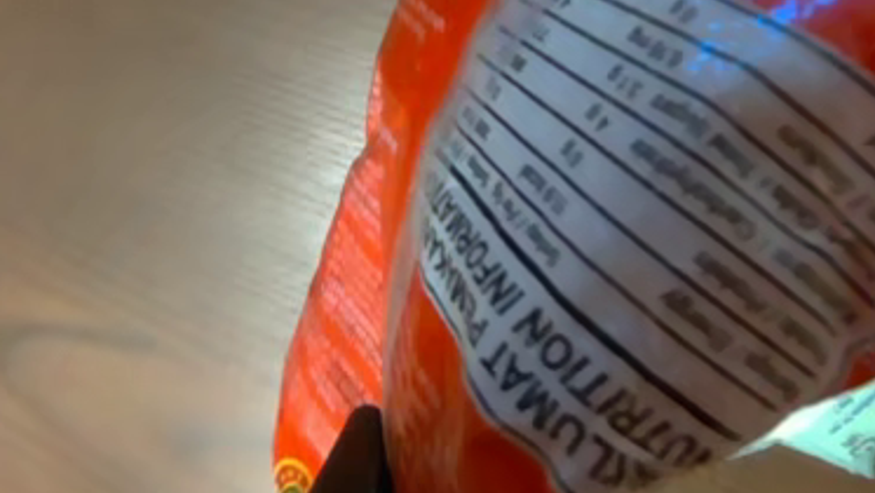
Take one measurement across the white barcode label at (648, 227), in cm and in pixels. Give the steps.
Physical span ~ 3.8 cm
Endpoints: (477, 404), (825, 45)
Apparent span = sqrt((825 - 477)**2 + (404 - 45)**2) = 500 px
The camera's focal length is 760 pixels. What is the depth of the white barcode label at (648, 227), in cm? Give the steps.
Depth = focal length * physical span / apparent span = 760 * 3.8 / 500 = 5.8 cm
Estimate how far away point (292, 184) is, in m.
0.261
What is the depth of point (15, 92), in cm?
28.4
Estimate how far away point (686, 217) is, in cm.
5.6
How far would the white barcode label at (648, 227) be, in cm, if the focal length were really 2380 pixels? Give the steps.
Depth = focal length * physical span / apparent span = 2380 * 3.8 / 500 = 18.1 cm
